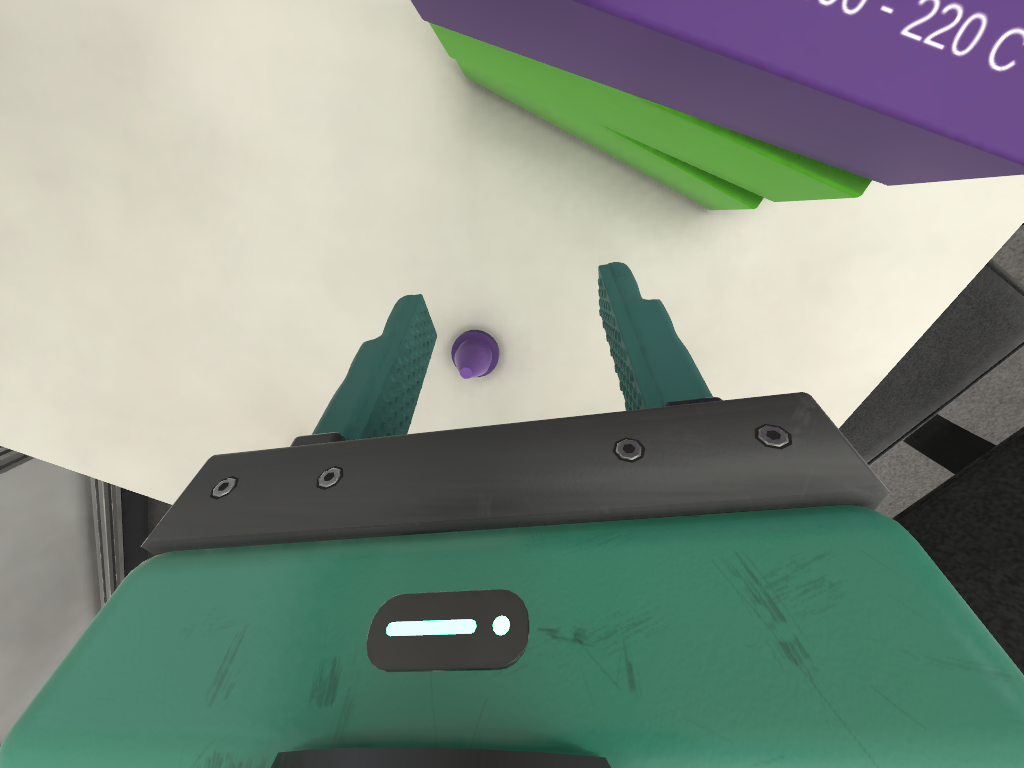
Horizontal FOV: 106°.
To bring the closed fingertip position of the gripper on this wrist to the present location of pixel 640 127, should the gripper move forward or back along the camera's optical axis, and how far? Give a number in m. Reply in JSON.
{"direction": "forward", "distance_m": 0.050}

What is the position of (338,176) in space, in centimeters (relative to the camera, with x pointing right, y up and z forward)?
(-14.0, 16.7, 31.0)

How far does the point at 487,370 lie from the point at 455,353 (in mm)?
36

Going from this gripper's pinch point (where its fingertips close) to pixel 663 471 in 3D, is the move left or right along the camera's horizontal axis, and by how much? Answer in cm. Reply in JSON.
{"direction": "right", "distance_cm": 2.2}

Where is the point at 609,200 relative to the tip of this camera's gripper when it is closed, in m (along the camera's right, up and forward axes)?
(0.076, 0.112, 0.153)

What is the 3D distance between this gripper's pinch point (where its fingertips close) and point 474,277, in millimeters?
197

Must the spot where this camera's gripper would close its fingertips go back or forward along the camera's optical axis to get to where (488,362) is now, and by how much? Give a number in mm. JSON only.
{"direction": "forward", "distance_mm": 189}

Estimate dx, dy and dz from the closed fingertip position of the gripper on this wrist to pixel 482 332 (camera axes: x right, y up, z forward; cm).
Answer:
(-2.7, 1.5, 19.9)

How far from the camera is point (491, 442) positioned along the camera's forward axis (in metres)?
0.066

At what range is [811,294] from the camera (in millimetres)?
319

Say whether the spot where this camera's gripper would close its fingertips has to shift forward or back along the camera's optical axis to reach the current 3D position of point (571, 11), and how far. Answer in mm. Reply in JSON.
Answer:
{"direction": "back", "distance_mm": 37}

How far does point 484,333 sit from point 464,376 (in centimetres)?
5.3

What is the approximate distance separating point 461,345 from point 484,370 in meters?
0.030

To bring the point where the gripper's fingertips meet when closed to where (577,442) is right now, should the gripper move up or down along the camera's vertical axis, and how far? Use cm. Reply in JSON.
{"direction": "down", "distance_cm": 4.1}

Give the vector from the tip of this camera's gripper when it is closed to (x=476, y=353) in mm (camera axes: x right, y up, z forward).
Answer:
(-30, -6, 178)

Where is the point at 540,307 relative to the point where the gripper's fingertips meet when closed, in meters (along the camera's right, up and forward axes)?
(0.025, 0.036, 0.191)

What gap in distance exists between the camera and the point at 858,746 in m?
0.032

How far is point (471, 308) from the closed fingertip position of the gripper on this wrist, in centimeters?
20.3

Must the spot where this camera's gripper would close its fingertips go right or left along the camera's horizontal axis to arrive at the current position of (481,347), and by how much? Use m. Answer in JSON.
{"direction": "left", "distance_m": 0.026}

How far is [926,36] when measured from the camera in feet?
0.338
